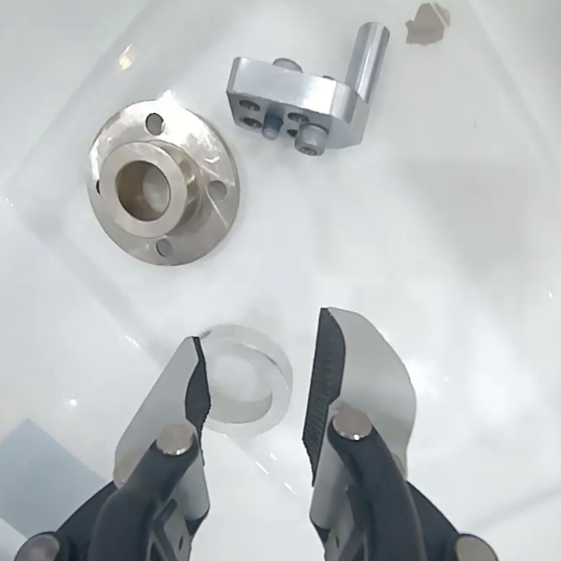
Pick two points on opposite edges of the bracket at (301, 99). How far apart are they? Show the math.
Real size ≈ 4.8 cm
Edge pixels: (233, 118), (377, 80)
Size in pixels = sqrt((377 - 233)^2 + (118 - 80)^2) = 149 px
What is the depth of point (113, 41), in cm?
13.2
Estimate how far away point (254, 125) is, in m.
0.130
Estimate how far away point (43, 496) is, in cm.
22.6
